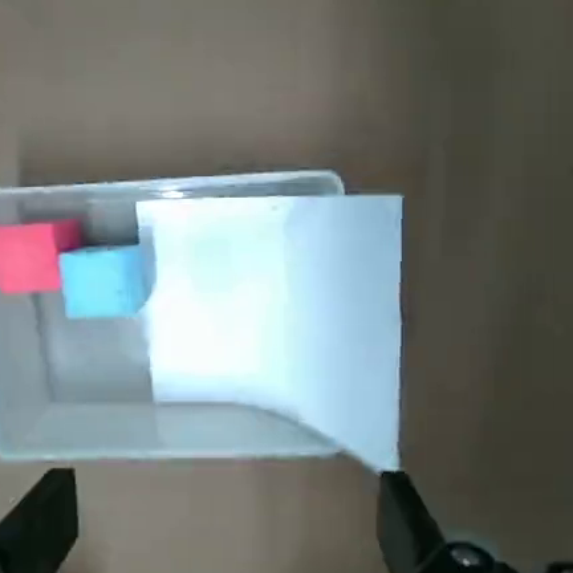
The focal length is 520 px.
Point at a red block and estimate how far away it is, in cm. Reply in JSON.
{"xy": [32, 254], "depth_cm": 45.4}
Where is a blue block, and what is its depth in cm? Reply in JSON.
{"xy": [105, 279], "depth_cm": 45.7}
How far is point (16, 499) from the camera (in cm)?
58.8
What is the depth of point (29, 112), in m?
0.482
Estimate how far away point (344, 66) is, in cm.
45.8
